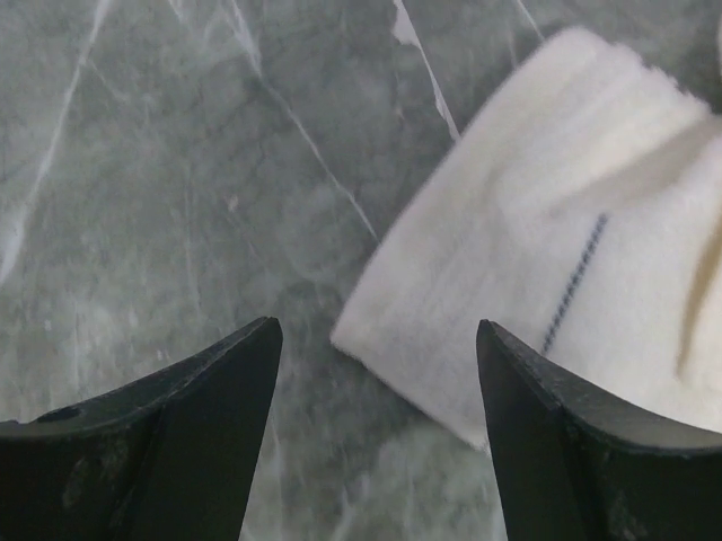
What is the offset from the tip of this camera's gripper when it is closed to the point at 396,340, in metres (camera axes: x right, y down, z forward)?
(0.008, 0.006, 0.022)

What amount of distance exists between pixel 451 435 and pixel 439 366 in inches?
0.96

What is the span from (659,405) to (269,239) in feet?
0.488

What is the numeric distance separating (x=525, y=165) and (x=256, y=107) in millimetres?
97

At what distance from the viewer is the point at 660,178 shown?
6.17 inches

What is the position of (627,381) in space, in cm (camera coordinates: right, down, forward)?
(9.1, 3.8, 15.9)

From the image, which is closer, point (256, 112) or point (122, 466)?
point (122, 466)

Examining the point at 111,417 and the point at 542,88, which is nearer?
the point at 111,417

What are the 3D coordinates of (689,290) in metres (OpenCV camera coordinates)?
(0.111, 0.007, 0.156)

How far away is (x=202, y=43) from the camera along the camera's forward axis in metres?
0.180

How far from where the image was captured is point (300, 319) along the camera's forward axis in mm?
171

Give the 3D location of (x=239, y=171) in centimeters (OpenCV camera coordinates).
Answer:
(-4.2, -3.5, 17.6)

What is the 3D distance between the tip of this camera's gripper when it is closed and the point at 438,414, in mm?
44

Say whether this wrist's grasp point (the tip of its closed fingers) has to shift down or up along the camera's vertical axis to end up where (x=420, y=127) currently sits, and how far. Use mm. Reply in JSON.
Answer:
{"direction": "up", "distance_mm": 71}

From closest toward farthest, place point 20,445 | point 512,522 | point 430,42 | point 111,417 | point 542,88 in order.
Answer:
point 20,445
point 111,417
point 512,522
point 542,88
point 430,42

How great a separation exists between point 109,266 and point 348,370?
88 mm

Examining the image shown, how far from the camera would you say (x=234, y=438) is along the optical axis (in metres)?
0.111

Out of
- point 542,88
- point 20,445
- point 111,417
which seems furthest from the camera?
point 542,88

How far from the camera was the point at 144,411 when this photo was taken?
8.0 centimetres

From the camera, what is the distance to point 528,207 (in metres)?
0.164

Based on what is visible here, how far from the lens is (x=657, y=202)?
15.2 cm

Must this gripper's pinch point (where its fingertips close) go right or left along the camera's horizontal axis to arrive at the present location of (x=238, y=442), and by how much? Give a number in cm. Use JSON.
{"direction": "left", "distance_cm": 3.3}

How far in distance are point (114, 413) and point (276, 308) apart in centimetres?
9.2

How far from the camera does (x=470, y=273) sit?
173mm

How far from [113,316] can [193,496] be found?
99 millimetres

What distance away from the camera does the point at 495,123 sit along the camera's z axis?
0.532ft
